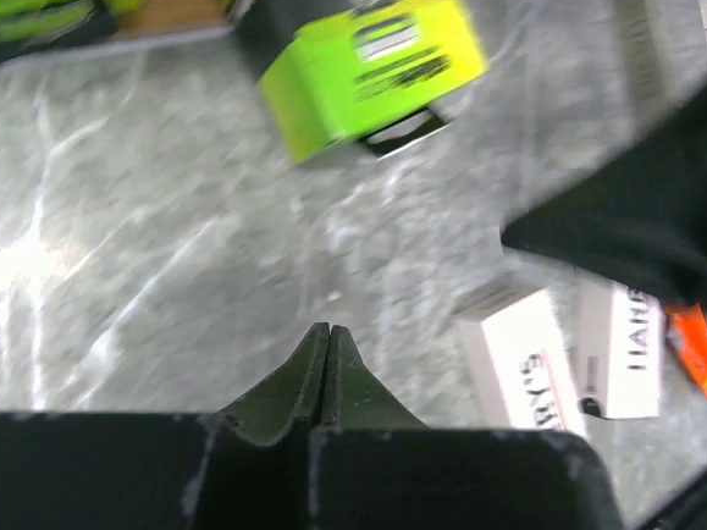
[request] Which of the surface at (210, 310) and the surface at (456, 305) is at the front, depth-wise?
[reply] The surface at (210, 310) sits closer.
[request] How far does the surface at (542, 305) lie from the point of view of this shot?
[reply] About 30.5 centimeters.
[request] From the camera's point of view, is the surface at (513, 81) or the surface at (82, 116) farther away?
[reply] The surface at (513, 81) is further.
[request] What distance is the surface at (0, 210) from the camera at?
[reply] That's 20.8 centimeters.
